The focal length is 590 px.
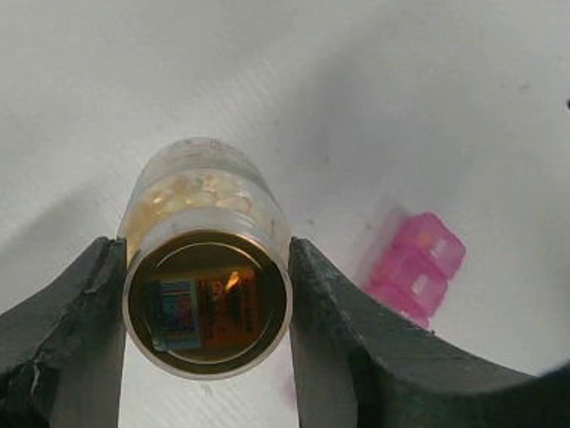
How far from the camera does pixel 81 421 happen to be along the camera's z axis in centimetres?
9.1

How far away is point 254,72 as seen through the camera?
0.355 meters

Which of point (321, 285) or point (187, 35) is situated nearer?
point (321, 285)

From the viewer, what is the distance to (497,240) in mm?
440

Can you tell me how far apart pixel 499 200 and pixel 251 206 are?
1.098 ft

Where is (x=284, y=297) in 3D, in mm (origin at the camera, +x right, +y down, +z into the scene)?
(-1, 19, 138)

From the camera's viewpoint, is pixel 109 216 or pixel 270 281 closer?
pixel 270 281

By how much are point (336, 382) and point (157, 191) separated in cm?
8.3

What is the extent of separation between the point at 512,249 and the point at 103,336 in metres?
0.393

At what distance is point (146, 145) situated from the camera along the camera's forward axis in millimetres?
312

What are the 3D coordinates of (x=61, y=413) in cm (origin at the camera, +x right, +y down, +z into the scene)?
(-3.1, 2.8, 8.0)

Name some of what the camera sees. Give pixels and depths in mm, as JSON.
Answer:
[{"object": "bottle", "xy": [206, 301], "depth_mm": 135}]

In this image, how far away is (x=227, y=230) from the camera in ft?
0.434

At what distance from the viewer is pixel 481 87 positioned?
1.496 feet

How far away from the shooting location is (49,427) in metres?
0.074

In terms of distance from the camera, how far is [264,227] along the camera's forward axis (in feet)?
0.488

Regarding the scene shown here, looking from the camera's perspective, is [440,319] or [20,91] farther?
[440,319]

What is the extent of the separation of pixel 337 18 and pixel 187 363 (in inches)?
12.22
